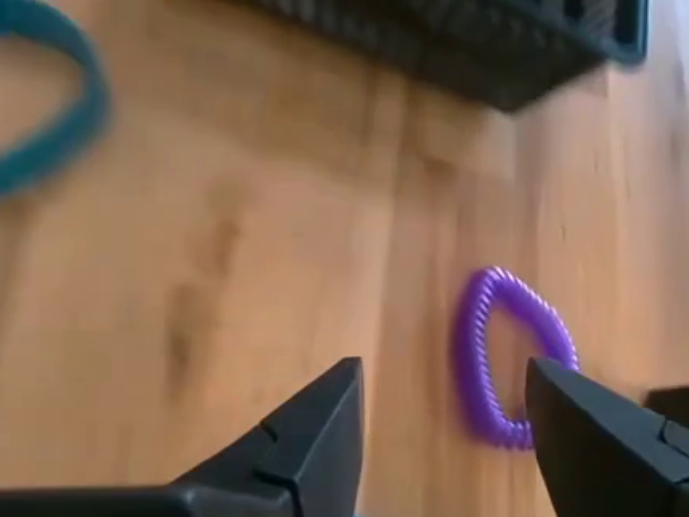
Is it false that the black basket at x=497, y=47 sits left of the photo's centre?
=> yes
Should a rope on the purple coil at x=497, y=286 be pulled rightwards to centre it in the frame?
=> no
